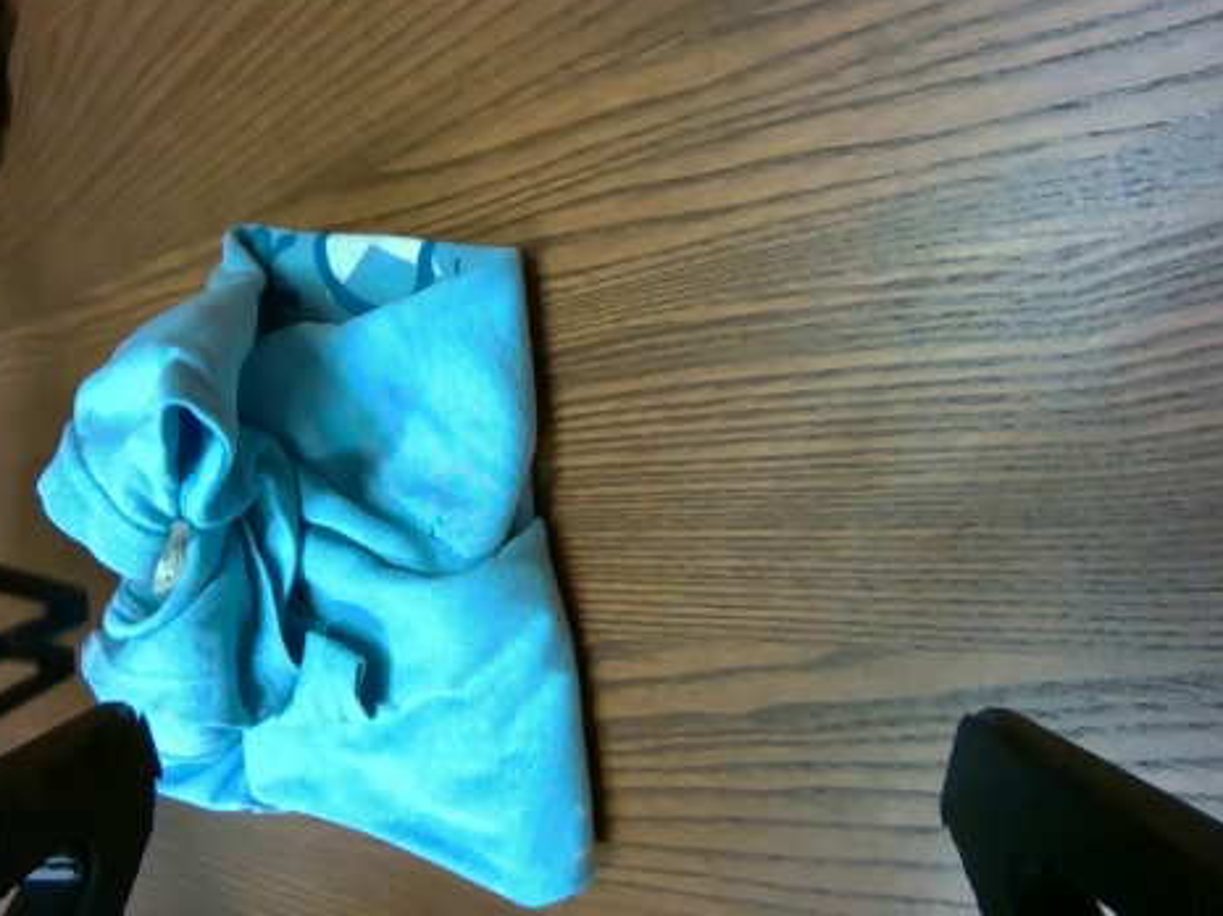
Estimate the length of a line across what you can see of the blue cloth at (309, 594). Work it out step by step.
True size ≈ 21.2 cm
Edge pixels: (259, 227), (341, 822)
Size in pixels = √((341 − 259)² + (822 − 227)²) = 601 px
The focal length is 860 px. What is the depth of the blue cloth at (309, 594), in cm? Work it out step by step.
Depth = focal length × true size / size in pixels = 860 × 21.2 / 601 = 30.3 cm
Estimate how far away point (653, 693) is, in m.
0.257
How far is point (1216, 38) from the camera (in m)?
0.162
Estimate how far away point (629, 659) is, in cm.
26.1
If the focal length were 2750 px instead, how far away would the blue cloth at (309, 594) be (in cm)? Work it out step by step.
Depth = focal length × true size / size in pixels = 2750 × 21.2 / 601 = 97.0 cm
